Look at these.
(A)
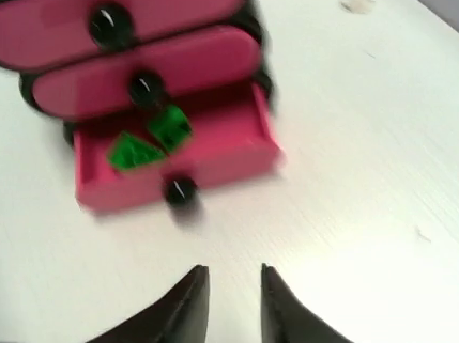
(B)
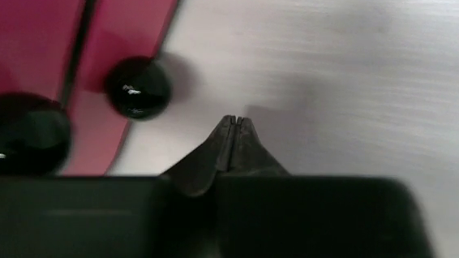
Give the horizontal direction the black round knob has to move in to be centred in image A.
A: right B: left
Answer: A
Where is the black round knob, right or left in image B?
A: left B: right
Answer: A
